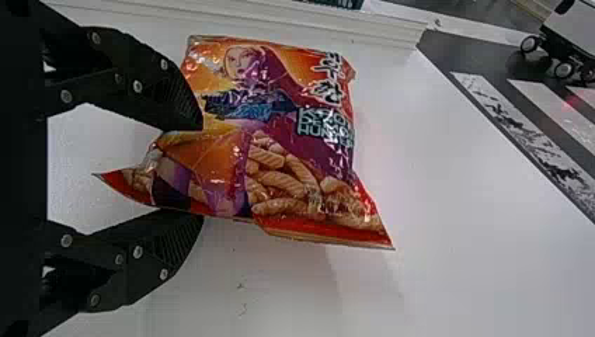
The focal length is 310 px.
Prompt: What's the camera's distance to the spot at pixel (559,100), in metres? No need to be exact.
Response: That's 2.86 metres.

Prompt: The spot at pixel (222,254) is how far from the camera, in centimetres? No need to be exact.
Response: I'd estimate 20 centimetres.

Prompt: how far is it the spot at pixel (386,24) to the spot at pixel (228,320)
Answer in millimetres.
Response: Just about 470 millimetres.

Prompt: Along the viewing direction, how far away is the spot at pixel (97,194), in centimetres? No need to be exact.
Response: The depth is 21 centimetres.

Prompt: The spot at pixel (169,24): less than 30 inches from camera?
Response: yes

